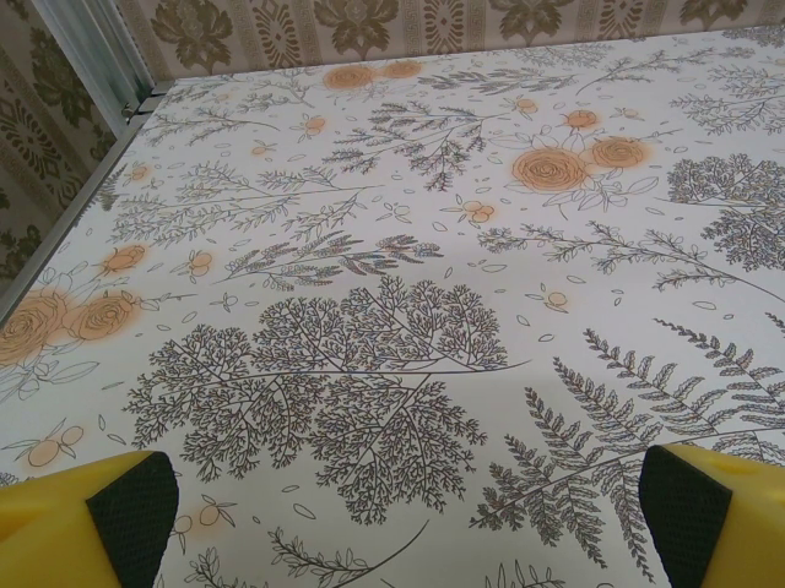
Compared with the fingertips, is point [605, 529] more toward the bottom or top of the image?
bottom
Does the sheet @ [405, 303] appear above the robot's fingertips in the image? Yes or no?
yes
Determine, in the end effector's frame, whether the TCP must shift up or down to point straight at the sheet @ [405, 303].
down
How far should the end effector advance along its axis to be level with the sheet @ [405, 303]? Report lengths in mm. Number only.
122
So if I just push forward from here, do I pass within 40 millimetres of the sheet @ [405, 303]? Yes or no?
yes
